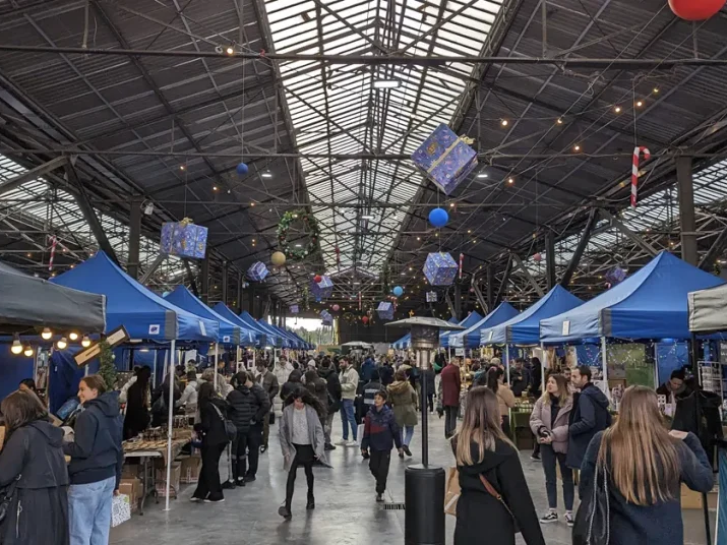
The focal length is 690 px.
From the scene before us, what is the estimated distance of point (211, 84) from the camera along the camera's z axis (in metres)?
11.5

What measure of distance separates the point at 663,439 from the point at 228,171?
14.4 metres

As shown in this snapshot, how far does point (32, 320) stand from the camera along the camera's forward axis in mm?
4320

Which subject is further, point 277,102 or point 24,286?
point 277,102

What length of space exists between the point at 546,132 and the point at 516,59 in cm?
607

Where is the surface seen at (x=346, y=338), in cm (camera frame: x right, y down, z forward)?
(-142, 537, 5681)

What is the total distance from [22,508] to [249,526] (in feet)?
10.7

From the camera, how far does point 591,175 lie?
614 inches

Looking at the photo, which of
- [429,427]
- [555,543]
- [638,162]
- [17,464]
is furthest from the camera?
[429,427]

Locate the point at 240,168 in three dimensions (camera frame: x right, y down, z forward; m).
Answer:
(-2.22, -1.88, 12.51)

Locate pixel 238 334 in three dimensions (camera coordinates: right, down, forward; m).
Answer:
(-2.20, 1.08, 12.19)

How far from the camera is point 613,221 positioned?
15309mm

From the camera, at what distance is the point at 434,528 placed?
5536 millimetres

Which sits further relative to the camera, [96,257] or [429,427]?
[429,427]

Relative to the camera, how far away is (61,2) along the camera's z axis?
816 centimetres

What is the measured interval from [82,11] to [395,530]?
7.06 meters

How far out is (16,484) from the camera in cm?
412

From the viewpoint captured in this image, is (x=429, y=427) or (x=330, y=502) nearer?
(x=330, y=502)

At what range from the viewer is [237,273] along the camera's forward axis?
99.4ft

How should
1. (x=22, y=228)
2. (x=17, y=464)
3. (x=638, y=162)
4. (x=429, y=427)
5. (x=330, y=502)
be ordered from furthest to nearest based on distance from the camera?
(x=22, y=228) > (x=429, y=427) > (x=638, y=162) > (x=330, y=502) > (x=17, y=464)

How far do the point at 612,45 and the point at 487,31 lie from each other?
2.38m

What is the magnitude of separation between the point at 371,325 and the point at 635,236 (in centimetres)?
4311

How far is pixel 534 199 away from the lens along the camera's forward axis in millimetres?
18494
